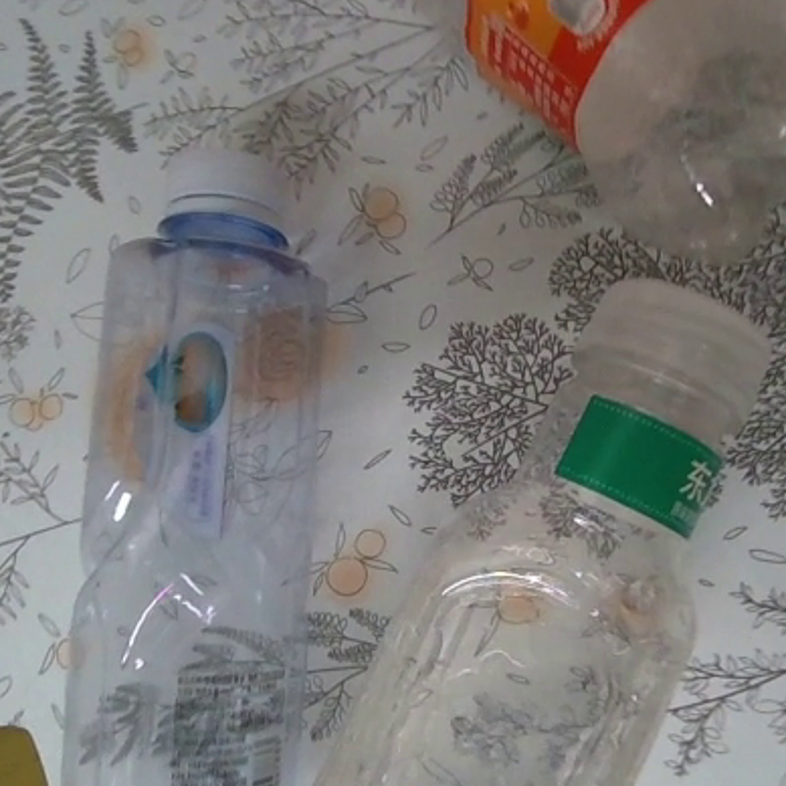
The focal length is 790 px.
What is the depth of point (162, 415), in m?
0.21
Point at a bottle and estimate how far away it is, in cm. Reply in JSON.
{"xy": [184, 681], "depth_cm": 18.0}
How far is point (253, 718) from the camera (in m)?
0.18
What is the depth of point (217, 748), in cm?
17.4
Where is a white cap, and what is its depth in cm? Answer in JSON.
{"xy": [207, 176], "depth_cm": 19.5}
